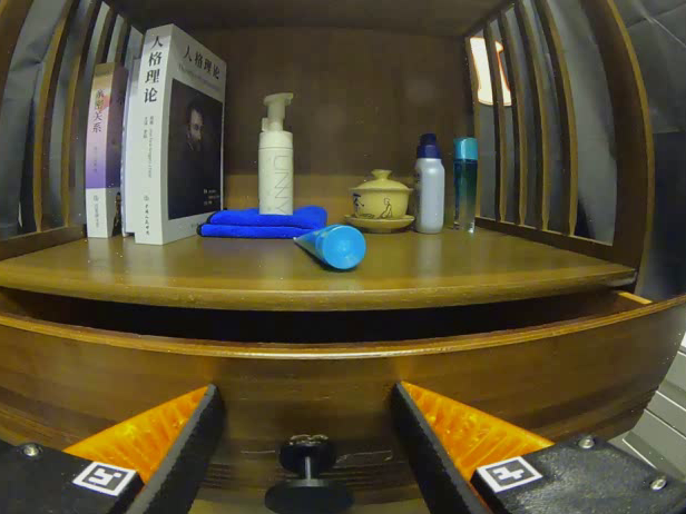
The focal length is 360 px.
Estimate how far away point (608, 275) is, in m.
0.204
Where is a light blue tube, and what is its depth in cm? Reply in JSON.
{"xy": [334, 243], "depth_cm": 24.9}
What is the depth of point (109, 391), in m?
0.143
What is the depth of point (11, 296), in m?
0.209
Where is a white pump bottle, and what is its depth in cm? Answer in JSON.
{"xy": [275, 140], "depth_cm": 42.5}
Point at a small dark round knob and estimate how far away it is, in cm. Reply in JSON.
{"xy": [305, 496], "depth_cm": 9.8}
